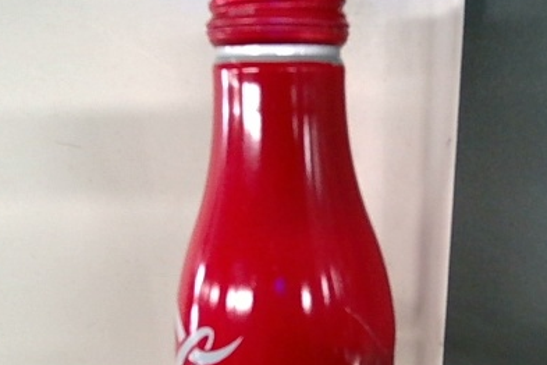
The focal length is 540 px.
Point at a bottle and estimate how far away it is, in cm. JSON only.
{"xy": [284, 329], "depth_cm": 10.2}
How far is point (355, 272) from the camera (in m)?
0.106
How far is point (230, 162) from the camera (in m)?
0.102
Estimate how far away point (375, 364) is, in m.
0.112
